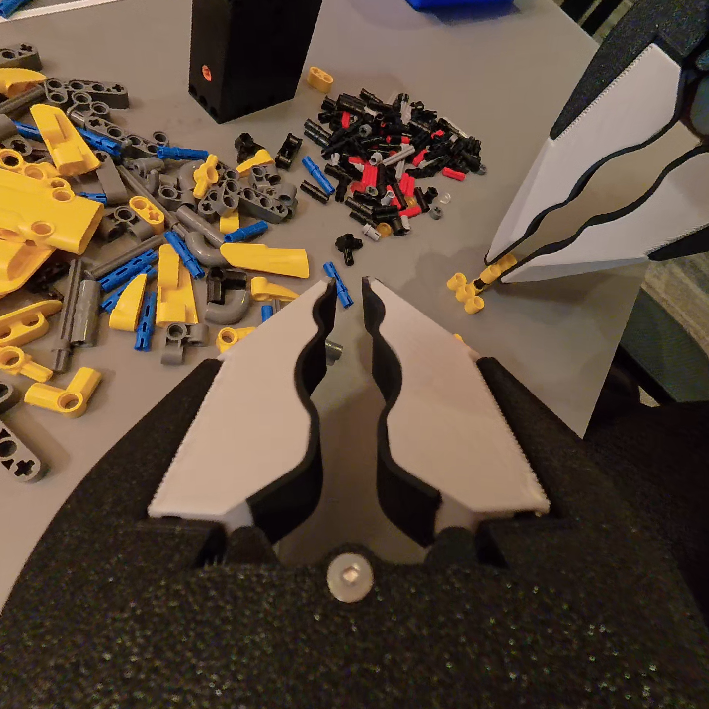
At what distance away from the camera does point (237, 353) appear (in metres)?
0.097

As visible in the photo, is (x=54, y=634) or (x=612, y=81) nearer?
(x=54, y=634)

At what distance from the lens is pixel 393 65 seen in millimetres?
276

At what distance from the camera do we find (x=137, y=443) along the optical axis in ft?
0.249

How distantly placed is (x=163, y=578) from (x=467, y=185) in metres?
0.270

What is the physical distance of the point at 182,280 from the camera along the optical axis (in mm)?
161

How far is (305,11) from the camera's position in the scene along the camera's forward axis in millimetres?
175

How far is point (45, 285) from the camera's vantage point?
139mm

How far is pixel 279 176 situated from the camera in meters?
0.194

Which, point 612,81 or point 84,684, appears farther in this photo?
point 612,81

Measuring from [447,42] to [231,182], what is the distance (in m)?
0.277

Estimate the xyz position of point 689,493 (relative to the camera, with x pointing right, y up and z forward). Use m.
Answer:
(0.165, -0.065, 0.205)

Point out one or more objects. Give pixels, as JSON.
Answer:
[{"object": "blue pin", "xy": [341, 287]}]

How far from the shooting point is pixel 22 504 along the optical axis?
123mm

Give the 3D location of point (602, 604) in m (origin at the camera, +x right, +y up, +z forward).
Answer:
(0.033, -0.032, 0.056)

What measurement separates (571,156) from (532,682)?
0.572 ft

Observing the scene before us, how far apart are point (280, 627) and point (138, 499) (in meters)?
0.033
